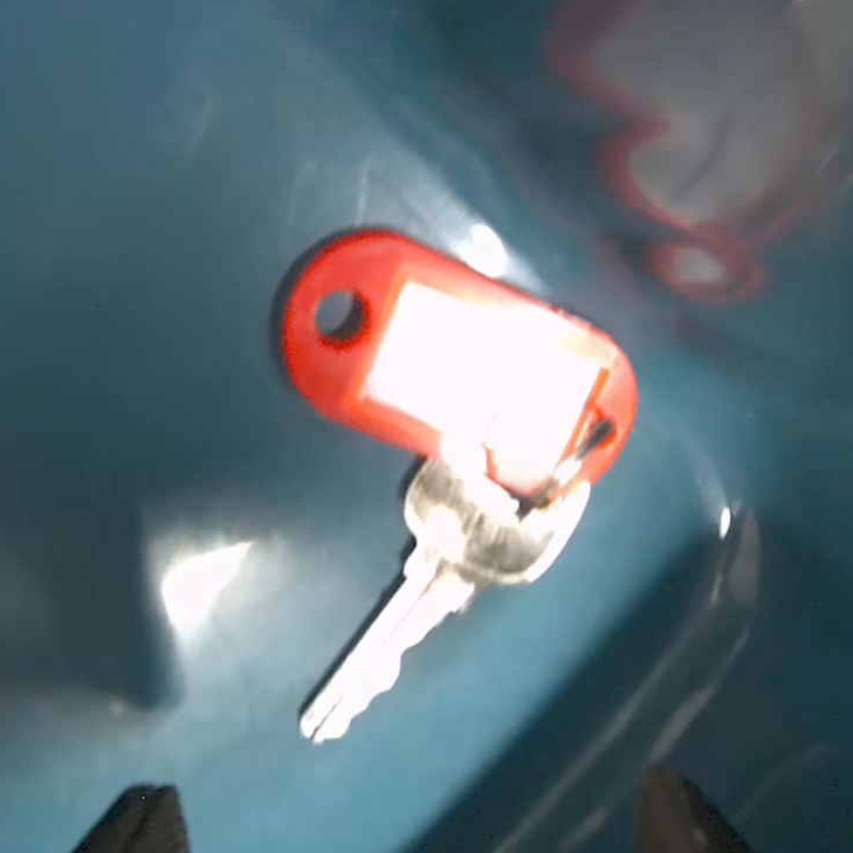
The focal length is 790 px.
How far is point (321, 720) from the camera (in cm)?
11.1
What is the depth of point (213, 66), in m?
0.07
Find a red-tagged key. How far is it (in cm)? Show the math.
Pixel: (431, 355)
Opposite edges: (419, 453), (496, 281)
Apparent size = sqrt((496 - 419)**2 + (453 - 281)**2) = 188 px
Physical size ~ 2.2 cm
Distance = focal length * physical size / apparent size = 790 * 2.2 / 188 = 9.2 cm
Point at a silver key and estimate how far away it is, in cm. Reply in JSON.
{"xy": [477, 544], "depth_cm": 10.6}
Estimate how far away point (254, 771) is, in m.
0.11
